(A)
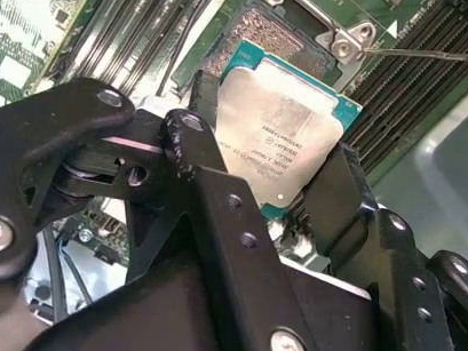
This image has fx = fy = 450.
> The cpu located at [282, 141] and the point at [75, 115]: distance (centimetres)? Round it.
7
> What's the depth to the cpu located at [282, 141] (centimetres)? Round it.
14
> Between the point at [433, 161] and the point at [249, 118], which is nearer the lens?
point at [249, 118]
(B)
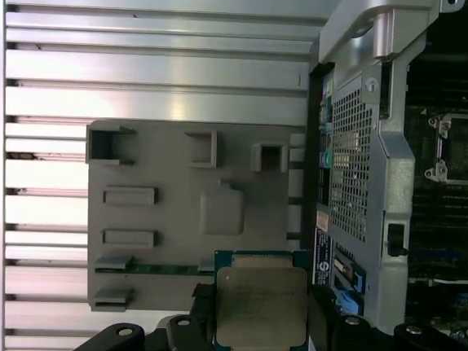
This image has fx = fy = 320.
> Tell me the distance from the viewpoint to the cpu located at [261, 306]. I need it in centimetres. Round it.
15
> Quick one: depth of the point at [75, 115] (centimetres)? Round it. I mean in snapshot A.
9
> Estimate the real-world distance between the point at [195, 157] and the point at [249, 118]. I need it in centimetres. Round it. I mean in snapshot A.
5
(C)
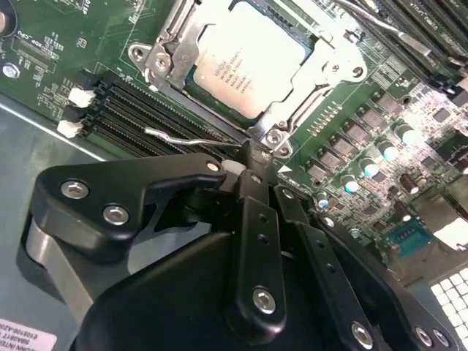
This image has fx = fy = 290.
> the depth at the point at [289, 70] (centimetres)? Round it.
14
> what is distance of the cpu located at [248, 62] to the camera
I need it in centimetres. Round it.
14
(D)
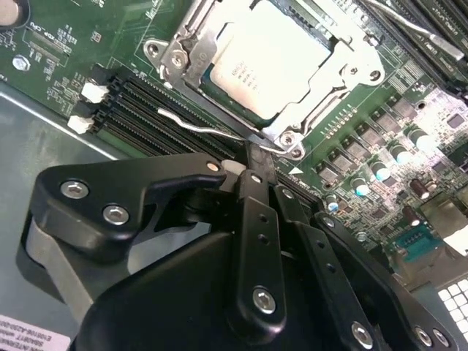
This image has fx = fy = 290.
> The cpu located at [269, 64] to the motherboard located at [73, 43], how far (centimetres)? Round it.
10
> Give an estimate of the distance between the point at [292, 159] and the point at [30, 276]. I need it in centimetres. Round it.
14
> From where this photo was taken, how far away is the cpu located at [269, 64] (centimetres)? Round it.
14
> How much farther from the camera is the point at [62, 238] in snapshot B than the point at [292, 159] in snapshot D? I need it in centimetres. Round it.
19
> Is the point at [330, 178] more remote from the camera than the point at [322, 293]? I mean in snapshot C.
yes
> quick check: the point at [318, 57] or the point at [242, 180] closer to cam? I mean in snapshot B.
point at [318, 57]
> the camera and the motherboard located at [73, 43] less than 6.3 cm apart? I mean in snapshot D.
no
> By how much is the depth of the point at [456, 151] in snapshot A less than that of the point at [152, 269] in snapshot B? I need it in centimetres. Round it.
13
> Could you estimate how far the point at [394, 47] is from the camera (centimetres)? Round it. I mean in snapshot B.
19
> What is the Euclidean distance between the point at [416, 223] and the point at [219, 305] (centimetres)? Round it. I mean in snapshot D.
17
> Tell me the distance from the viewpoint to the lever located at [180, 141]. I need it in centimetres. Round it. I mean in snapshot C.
17
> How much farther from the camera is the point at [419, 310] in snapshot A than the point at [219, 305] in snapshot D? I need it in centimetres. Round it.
2
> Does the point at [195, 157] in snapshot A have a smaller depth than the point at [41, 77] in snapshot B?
yes
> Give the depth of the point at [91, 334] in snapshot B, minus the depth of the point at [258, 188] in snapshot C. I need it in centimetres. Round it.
25
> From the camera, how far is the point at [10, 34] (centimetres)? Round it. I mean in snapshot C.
14
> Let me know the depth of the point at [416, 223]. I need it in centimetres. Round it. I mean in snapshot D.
18
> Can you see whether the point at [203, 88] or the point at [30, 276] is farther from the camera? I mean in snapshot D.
point at [203, 88]
